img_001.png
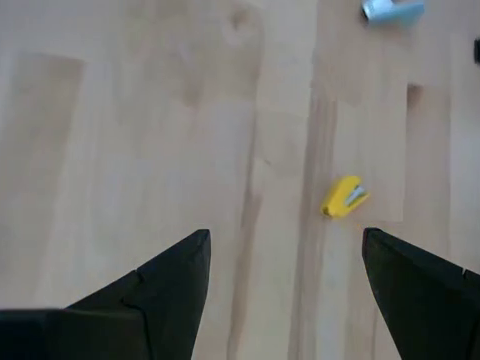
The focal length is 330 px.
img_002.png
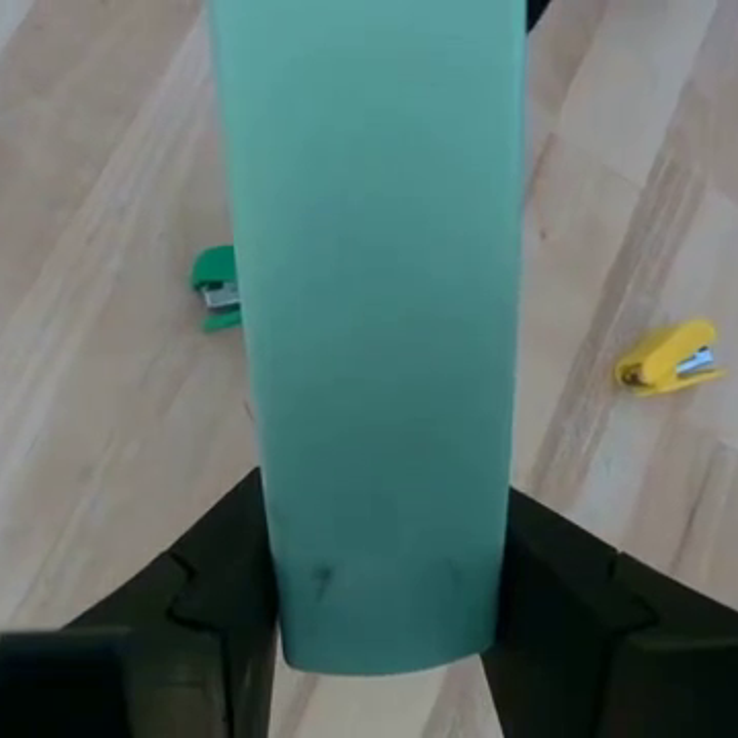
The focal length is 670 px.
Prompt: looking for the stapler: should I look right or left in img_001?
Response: right

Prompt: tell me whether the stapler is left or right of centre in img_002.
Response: right

